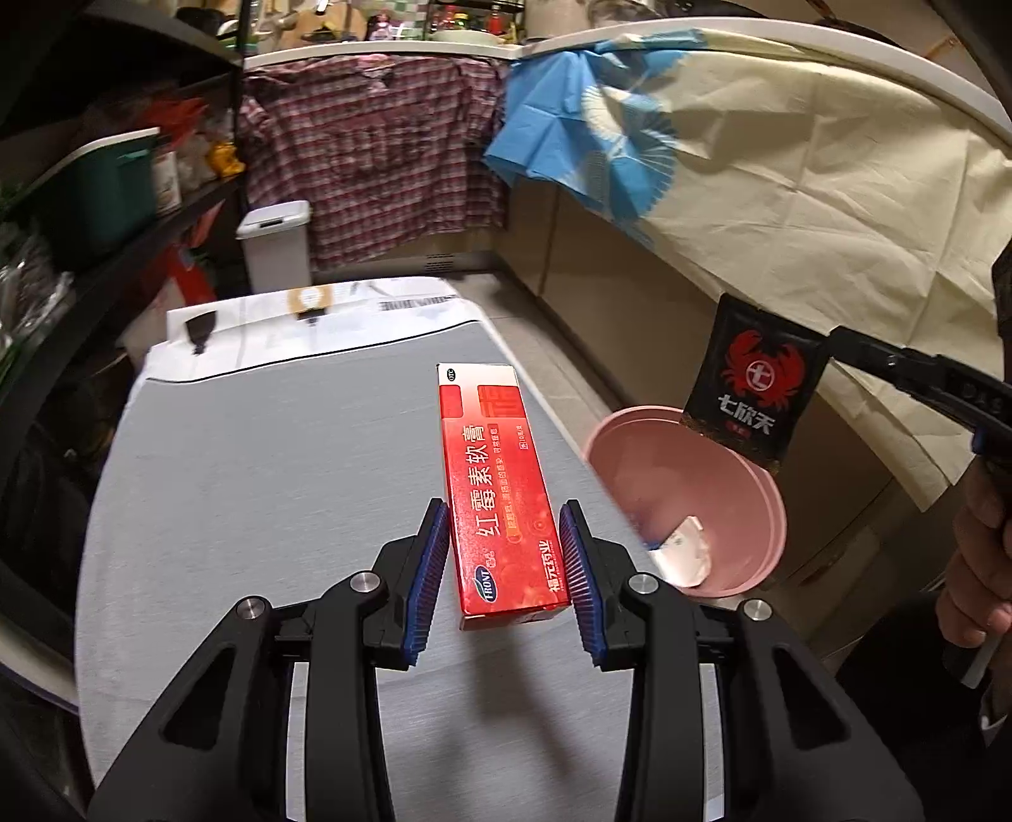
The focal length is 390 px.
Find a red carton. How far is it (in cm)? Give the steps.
Pixel: (498, 494)
Opposite edges: (447, 496), (545, 484)
Size in the image = sqrt((545 - 447)^2 + (496 - 484)^2) = 99 px
True size ≈ 3.4 cm
Depth = focal length * true size / size in the image = 390 * 3.4 / 99 = 13.4 cm
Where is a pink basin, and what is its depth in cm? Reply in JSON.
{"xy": [747, 526], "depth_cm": 39.7}
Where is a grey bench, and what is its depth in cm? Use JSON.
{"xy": [254, 475], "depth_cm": 27.4}
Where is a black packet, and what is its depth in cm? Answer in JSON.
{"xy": [754, 387], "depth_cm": 18.9}
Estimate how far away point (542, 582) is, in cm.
10.9
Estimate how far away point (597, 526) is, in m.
0.27
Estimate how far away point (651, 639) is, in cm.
6.1
